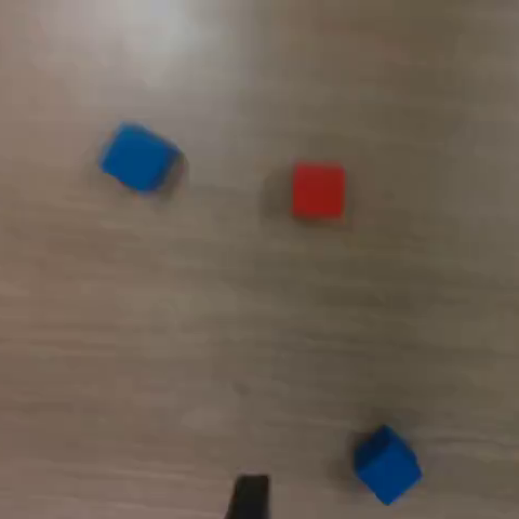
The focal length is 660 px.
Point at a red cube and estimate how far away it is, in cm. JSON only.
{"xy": [318, 191], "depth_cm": 32.0}
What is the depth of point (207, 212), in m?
0.345
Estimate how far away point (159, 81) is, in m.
0.335
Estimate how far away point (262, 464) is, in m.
0.368
